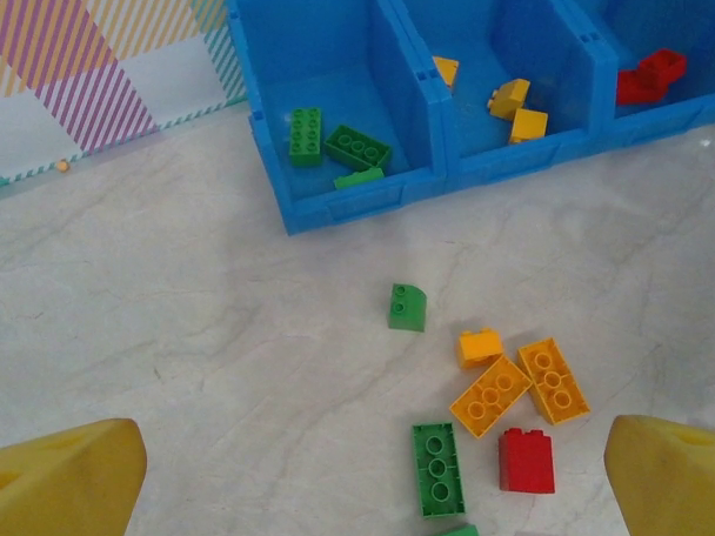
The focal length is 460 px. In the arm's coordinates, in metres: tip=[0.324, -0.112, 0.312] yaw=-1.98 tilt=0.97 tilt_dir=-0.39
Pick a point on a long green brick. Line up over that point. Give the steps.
Long green brick: pixel (438, 467)
Where the gripper would land: (381, 504)
Offset right in the picture ≈ 0.042 m
Offset up in the picture ≈ 0.024 m
Picture right, in the arm's axes = (cos(yaw), sin(yaw)) = (cos(-1.98), sin(-1.98)) = (-0.398, -0.917)
Picture up, in the arm's axes = (-sin(yaw), cos(yaw)) = (0.917, -0.398)
Move = offset right × picture right + offset up × picture up = 0.042 × (-0.398, -0.917) + 0.024 × (0.917, -0.398) = (0.005, -0.048) m
Goal = tip + move = (0.324, -0.112) + (0.005, -0.048) = (0.329, -0.160) m
Distance to move = √(0.005² + (-0.048)²) = 0.048 m
Lined up to begin with (within 0.02 m)? 0.048 ≥ 0.02, so no
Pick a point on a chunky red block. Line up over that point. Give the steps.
Chunky red block: pixel (526, 460)
Where the gripper would land: (381, 504)
Offset right in the picture ≈ 0.104 m
Offset up in the picture ≈ 0.027 m
Picture right, in the arm's axes = (cos(yaw), sin(yaw)) = (cos(-1.98), sin(-1.98)) = (-0.398, -0.917)
Picture up, in the arm's axes = (-sin(yaw), cos(yaw)) = (0.917, -0.398)
Move = offset right × picture right + offset up × picture up = 0.104 × (-0.398, -0.917) + 0.027 × (0.917, -0.398) = (-0.017, -0.106) m
Goal = tip + move = (0.324, -0.112) + (-0.017, -0.106) = (0.307, -0.218) m
Distance to move = √((-0.017)² + (-0.106)²) = 0.107 m
Lined up to begin with (within 0.02 m)? 0.107 ≥ 0.02, so no
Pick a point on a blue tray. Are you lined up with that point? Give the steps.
Blue tray: pixel (353, 214)
Where the gripper would land: (381, 504)
Offset right in the picture ≈ -0.021 m
Offset up in the picture ≈ 0.240 m
Picture right, in the arm's axes = (cos(yaw), sin(yaw)) = (cos(-1.98), sin(-1.98)) = (-0.398, -0.917)
Picture up, in the arm's axes = (-sin(yaw), cos(yaw)) = (0.917, -0.398)
Move = offset right × picture right + offset up × picture up = -0.021 × (-0.398, -0.917) + 0.240 × (0.917, -0.398) = (0.228, -0.076) m
Goal = tip + move = (0.324, -0.112) + (0.228, -0.076) = (0.552, -0.188) m
Distance to move = √(0.228² + (-0.076)²) = 0.240 m
Lined up (within 0.02 m)? 0.240 ≥ 0.02, so no
